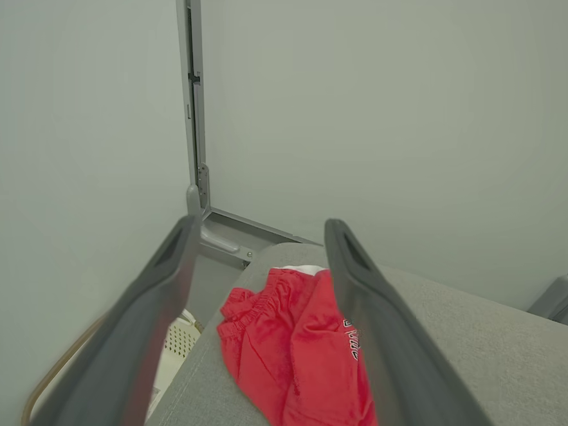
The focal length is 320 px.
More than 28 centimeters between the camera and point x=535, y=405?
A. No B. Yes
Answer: B. Yes
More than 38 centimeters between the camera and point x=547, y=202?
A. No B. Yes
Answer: B. Yes
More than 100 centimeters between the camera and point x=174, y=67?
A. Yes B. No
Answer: B. No
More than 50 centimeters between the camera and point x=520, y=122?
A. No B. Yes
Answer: B. Yes
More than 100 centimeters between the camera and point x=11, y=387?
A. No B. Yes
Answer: A. No
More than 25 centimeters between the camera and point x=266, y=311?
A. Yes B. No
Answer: A. Yes
